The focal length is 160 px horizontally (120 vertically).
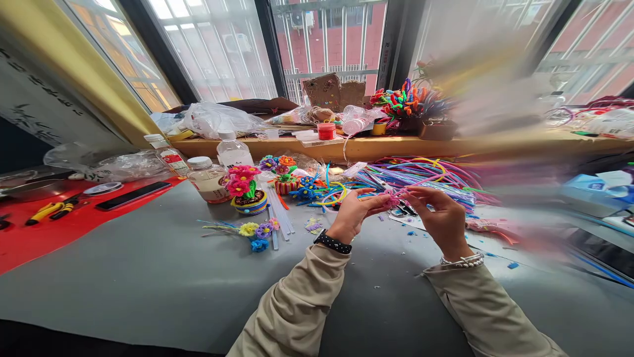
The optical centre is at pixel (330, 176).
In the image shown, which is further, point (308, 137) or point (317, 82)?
point (317, 82)

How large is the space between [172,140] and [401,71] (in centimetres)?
120.9

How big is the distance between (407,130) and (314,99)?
0.722m

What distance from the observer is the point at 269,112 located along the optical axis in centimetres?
90.7

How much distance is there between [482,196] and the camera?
1.321ft

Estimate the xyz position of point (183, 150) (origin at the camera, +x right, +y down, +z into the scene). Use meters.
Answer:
(-0.642, -0.149, 0.684)

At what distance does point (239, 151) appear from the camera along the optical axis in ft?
1.148

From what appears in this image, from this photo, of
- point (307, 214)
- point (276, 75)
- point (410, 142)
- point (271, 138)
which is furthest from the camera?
point (276, 75)

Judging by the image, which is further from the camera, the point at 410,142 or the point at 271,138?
the point at 271,138

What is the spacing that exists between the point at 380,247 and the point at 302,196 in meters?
0.228

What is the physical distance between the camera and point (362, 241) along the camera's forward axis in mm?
307

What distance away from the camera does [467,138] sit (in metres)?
0.527

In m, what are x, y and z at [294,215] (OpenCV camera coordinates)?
(-0.085, 0.124, 0.369)

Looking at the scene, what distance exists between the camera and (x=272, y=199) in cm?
42.8

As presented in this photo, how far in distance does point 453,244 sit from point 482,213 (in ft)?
0.820

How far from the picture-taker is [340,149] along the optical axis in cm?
56.4

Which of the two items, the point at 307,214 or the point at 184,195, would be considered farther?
the point at 184,195

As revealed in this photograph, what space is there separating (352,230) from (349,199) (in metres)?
0.067

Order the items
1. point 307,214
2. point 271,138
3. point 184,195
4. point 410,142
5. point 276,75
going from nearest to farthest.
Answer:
point 307,214
point 184,195
point 410,142
point 271,138
point 276,75

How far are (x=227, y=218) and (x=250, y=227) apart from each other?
0.118 m

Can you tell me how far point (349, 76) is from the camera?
99.3 centimetres

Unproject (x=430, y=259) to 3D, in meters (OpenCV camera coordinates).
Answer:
(0.171, 0.192, 0.270)

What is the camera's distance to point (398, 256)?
276 millimetres
